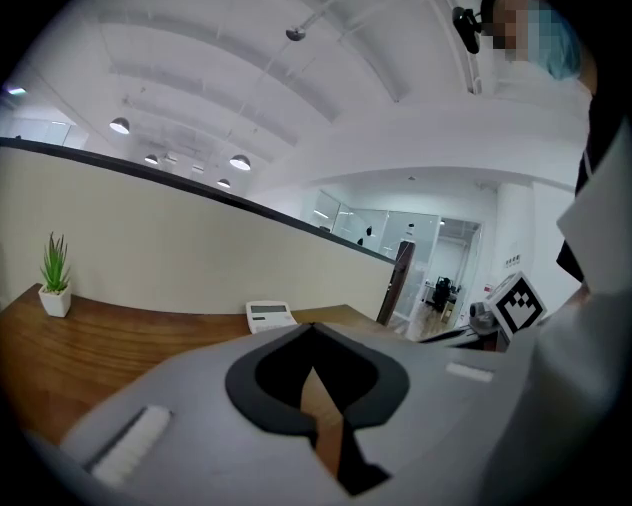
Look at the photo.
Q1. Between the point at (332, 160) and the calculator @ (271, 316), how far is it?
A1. About 10.1 feet, straight-line.

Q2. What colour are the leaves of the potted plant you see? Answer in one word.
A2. Green

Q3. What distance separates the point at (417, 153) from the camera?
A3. Around 5.1 feet.

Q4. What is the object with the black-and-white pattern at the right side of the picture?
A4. A square fiducial marker

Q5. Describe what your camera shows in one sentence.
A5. A gripper is held over a wooden desk with a small potted plant and a calculator beside a low partition, in a white office with glass-walled rooms, while a person in a face mask is partly visible at the upper right.

